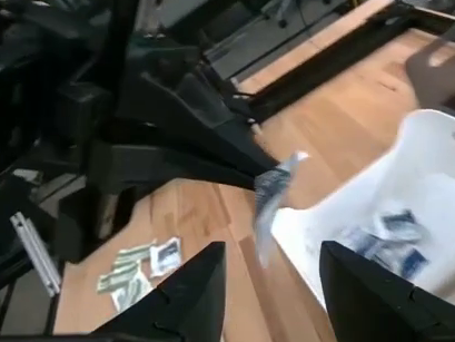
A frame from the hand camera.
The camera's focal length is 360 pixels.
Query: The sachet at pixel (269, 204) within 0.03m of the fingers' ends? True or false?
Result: false
